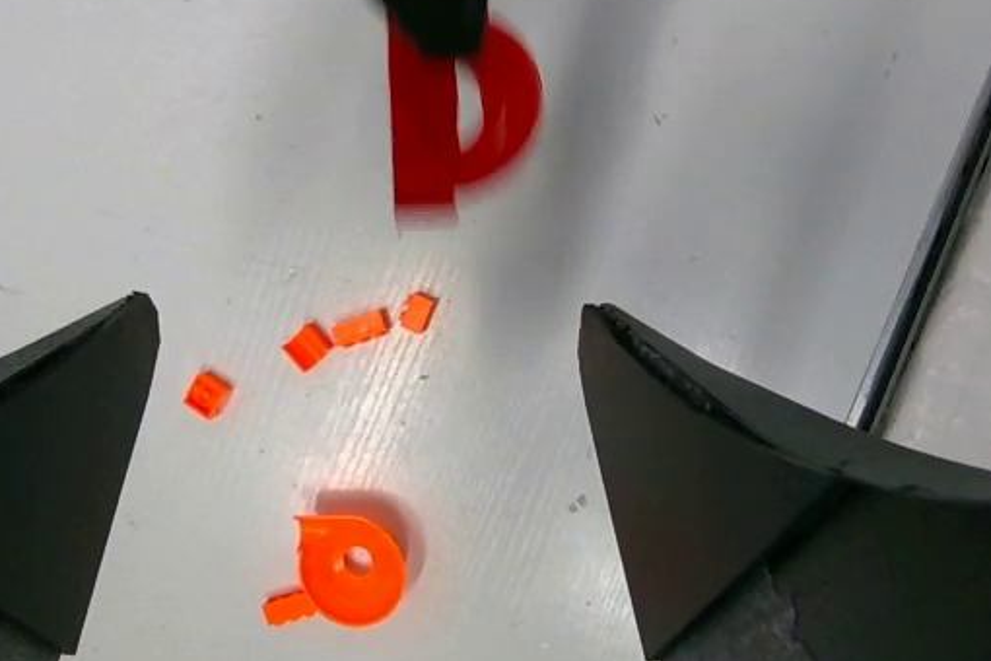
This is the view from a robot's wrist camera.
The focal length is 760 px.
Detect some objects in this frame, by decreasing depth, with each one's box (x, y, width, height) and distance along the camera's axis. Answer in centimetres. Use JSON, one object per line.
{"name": "small orange block", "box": [185, 369, 48, 51], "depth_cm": 35.5}
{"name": "small orange block", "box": [284, 323, 48, 48], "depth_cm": 34.7}
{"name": "small orange block", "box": [262, 589, 55, 37], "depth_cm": 34.2}
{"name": "small orange block", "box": [332, 309, 59, 37], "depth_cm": 33.9}
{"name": "orange plastic ring", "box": [297, 515, 109, 113], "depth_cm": 33.6}
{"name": "small orange block", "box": [400, 292, 37, 42], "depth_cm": 33.4}

